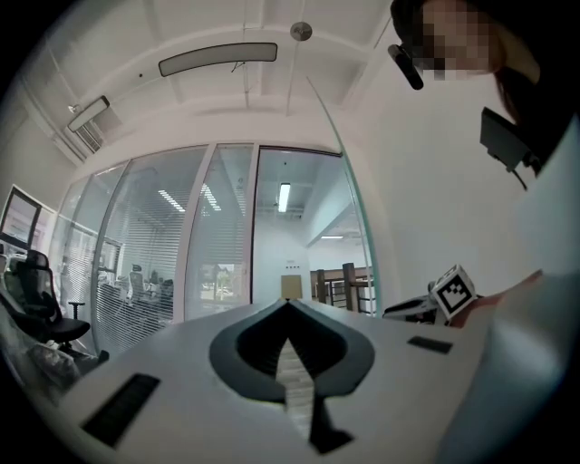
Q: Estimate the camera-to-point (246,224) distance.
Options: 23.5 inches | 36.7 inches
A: 36.7 inches
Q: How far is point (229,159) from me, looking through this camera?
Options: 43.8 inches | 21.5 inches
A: 43.8 inches
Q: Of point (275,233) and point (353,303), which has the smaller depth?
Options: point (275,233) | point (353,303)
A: point (353,303)
